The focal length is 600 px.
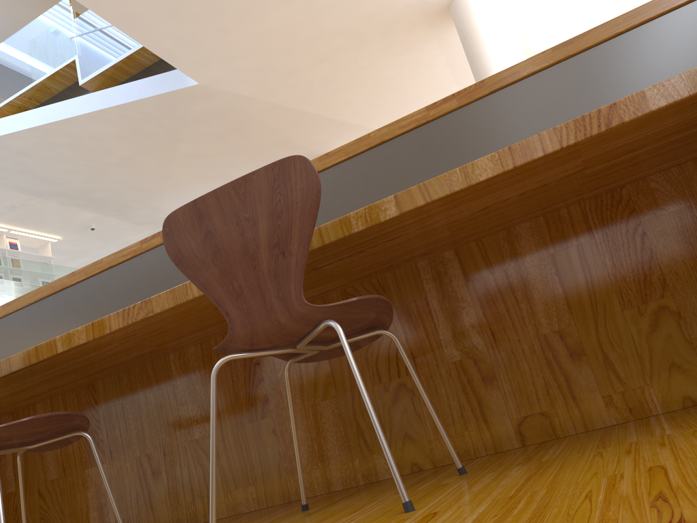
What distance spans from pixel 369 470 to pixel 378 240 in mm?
706

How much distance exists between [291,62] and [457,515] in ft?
17.2

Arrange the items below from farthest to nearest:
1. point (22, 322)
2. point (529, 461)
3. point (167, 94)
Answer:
point (167, 94)
point (22, 322)
point (529, 461)

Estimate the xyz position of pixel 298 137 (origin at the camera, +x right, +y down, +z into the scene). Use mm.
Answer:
(-604, -1492, 7289)

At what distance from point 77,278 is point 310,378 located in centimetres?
113

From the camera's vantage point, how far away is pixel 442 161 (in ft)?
5.95

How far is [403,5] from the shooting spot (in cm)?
498

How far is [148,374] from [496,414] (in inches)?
47.5

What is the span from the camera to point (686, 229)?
4.83 ft

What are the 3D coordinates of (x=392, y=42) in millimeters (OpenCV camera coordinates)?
(400, -1994, 5499)

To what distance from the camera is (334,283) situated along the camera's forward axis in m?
1.73

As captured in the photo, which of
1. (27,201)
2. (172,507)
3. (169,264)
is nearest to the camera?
(172,507)

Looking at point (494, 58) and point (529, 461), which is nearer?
point (529, 461)

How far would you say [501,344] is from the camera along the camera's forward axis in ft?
5.31

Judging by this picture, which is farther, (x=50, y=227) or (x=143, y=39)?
(x=50, y=227)

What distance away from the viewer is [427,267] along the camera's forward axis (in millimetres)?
1736

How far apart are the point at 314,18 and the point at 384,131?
347 centimetres

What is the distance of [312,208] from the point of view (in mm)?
1171

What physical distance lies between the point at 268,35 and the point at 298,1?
0.51m

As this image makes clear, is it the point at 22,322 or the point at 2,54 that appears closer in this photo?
the point at 22,322

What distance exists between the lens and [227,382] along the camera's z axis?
197cm

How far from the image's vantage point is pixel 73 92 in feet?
22.4

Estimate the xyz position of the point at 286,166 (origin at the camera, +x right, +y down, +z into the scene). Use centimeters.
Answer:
(-12, -19, 119)
